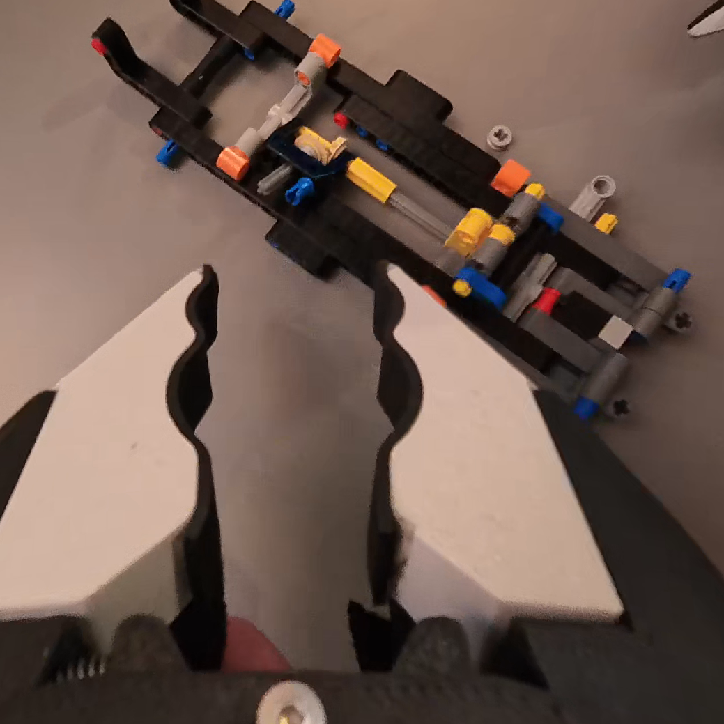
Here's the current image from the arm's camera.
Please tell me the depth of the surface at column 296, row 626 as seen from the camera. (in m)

0.17

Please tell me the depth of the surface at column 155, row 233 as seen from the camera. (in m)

0.18

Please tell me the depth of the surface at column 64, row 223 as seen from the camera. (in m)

0.18

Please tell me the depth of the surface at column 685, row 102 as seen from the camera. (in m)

0.20

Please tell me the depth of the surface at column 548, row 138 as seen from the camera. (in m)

0.20

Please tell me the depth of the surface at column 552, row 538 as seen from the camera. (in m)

0.07

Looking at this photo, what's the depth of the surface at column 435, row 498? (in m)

0.08

